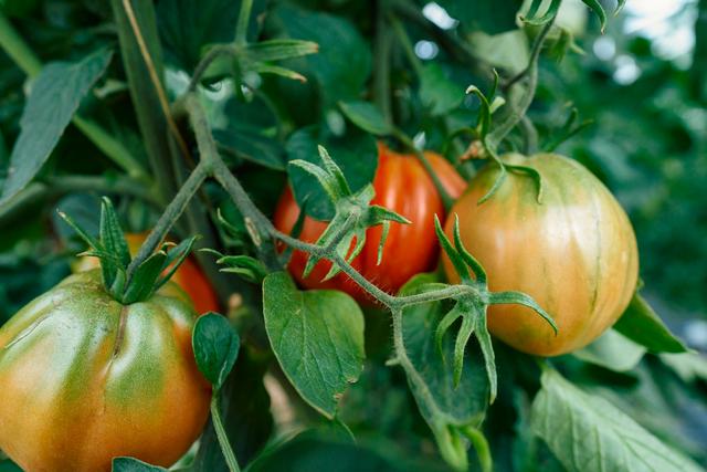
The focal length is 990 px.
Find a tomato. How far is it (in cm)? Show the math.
Location: (550, 253)
Edge pixels: (506, 158), (594, 337)
Apparent span = sqrt((594 - 506)^2 + (337 - 158)^2) = 199 px
Physical span: about 7.8 cm
Distance from the camera = focal length * physical span / apparent span = 990 * 7.8 / 199 = 38.8 cm
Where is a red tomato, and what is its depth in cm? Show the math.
Location: (400, 241)
Edge pixels: (296, 279), (460, 177)
Apparent span = sqrt((460 - 296)^2 + (279 - 177)^2) = 193 px
Physical span: about 8.5 cm
Distance from the camera = focal length * physical span / apparent span = 990 * 8.5 / 193 = 43.6 cm
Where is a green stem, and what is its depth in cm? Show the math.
Location: (526, 95)
Edge pixels: (494, 150), (552, 19)
Apparent span = sqrt((552 - 494)^2 + (150 - 19)^2) = 143 px
Physical span: about 5.9 cm
Distance from the camera = focal length * physical span / apparent span = 990 * 5.9 / 143 = 40.8 cm
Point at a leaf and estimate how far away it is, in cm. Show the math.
Location: (314, 339)
Edge pixels: (282, 272), (335, 412)
Apparent span = sqrt((335 - 282)^2 + (412 - 272)^2) = 150 px
Physical span: about 5.4 cm
Distance from the camera = focal length * physical span / apparent span = 990 * 5.4 / 150 = 35.6 cm
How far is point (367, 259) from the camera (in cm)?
43.1
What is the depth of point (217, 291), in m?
0.466
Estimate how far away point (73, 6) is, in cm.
52.7
